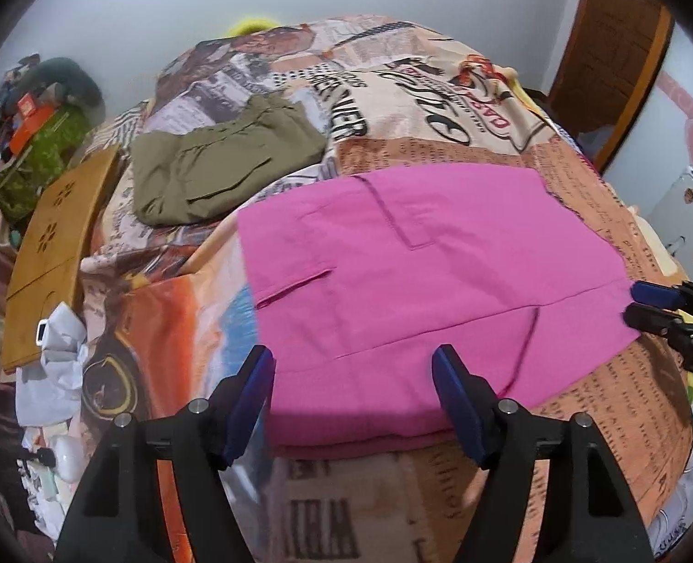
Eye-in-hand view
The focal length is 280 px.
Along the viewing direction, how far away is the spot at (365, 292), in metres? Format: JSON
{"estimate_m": 0.146}
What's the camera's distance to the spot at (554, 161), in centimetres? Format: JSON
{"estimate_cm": 30.2}
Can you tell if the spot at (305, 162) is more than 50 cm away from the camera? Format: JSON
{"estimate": false}
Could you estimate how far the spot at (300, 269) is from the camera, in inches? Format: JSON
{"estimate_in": 6.4}
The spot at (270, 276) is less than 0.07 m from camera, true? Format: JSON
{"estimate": false}
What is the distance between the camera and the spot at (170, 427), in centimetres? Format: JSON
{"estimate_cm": 6.5}
